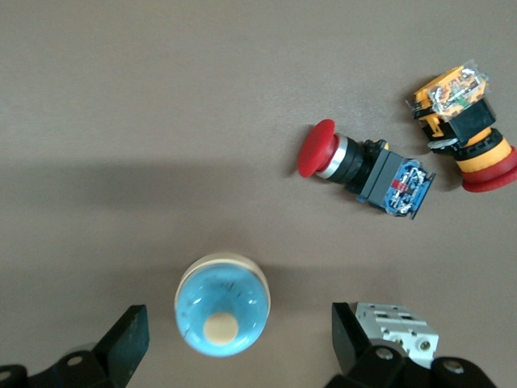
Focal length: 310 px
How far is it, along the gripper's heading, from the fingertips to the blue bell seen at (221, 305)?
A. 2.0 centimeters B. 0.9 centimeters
A.
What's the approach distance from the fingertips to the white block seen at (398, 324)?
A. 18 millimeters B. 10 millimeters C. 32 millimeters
C.
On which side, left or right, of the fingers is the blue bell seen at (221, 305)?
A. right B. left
B.
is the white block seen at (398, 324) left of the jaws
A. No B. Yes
A.
